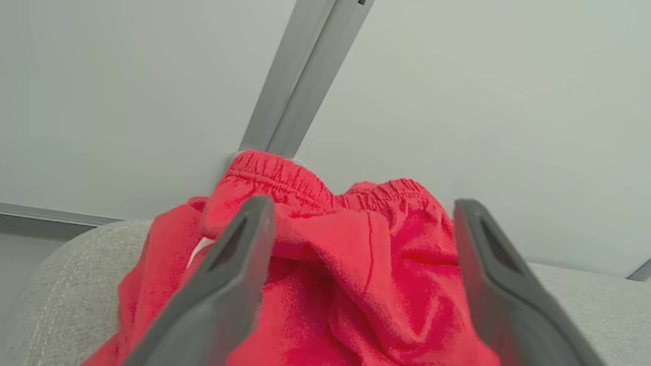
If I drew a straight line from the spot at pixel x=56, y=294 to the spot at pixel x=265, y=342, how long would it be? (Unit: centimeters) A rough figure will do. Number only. 18
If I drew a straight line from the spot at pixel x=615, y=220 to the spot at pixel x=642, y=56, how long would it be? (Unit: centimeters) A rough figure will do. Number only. 40
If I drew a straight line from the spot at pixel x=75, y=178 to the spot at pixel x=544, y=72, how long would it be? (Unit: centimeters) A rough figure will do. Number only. 64
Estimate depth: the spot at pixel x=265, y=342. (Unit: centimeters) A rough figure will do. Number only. 17
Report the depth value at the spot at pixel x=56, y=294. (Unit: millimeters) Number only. 282
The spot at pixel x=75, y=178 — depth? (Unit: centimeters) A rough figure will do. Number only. 59
